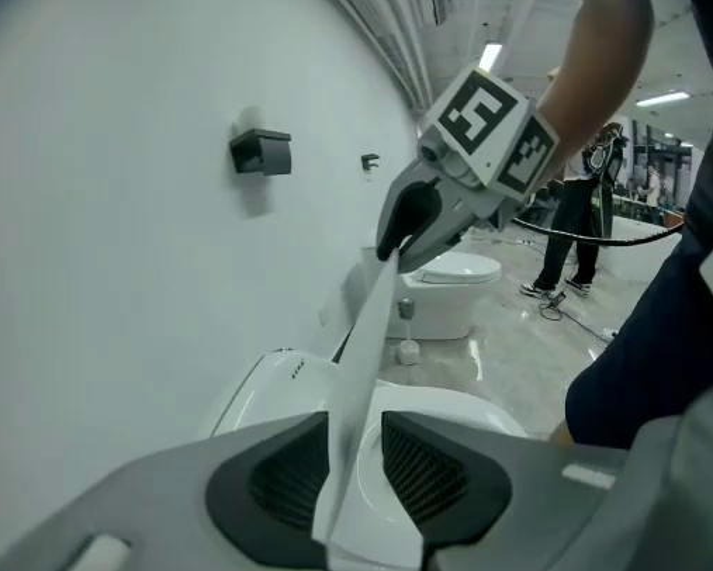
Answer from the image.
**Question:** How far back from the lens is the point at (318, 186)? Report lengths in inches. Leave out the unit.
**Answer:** 38.8

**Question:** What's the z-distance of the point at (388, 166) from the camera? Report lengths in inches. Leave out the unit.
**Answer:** 86.0

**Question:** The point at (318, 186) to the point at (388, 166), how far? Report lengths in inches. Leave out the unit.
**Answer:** 60.9

